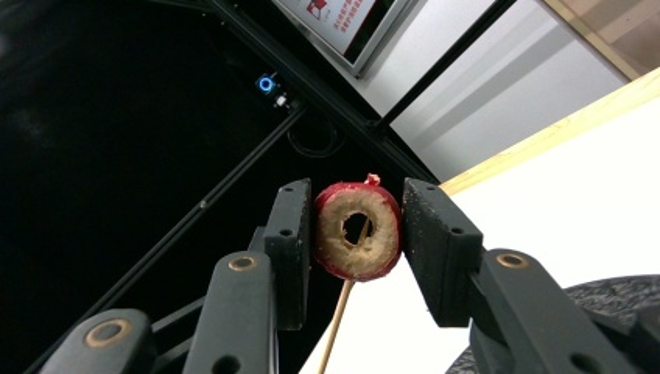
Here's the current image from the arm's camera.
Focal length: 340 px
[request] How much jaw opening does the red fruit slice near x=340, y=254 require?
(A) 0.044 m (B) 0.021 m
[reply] B
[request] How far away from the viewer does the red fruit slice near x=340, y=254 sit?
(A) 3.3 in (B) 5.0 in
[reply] A
